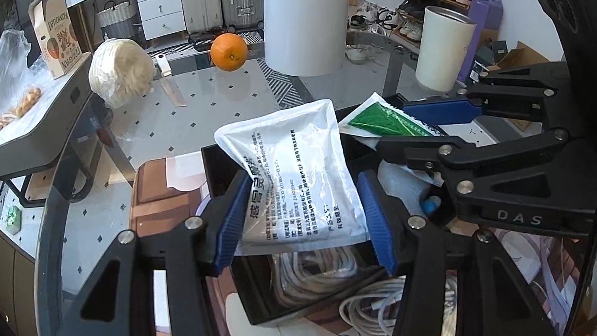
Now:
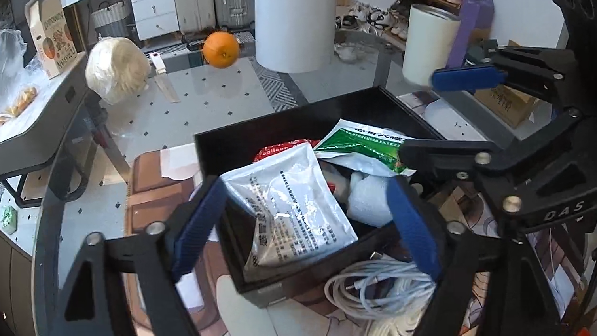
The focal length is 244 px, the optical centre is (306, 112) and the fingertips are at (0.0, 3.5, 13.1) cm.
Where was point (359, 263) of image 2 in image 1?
[375, 283]
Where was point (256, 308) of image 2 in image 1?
[267, 327]
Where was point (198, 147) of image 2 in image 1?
[204, 158]
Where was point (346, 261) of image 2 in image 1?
[364, 283]
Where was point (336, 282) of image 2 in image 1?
[352, 303]
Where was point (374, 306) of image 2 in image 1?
[389, 325]
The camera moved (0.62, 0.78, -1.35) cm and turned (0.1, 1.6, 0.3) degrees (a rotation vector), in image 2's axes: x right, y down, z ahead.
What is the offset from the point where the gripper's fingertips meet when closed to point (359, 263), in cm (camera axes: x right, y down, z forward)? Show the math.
Same point in image 1: (375, 283)
Lens distortion: too large to triangulate
Depth ≈ 13.7 cm
Right of the camera ≈ 3.5 cm
Down from the camera ≈ 10.1 cm
From the fingertips = (right, down, depth) − fingertips = (3.5, 10.1, 13.7) − (0.0, 3.5, 13.1) = (3.5, 6.6, 0.6) cm
Between the fingers? no
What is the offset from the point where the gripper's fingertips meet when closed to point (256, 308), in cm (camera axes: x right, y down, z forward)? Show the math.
Same point in image 1: (267, 327)
Lens distortion: too large to triangulate
Depth ≈ 12.9 cm
Right of the camera ≈ -3.6 cm
Down from the camera ≈ 14.0 cm
From the fingertips = (right, down, depth) − fingertips = (-3.6, 14.0, 12.9) − (0.0, 3.5, 13.1) = (-3.6, 10.5, -0.2) cm
Between the fingers? no
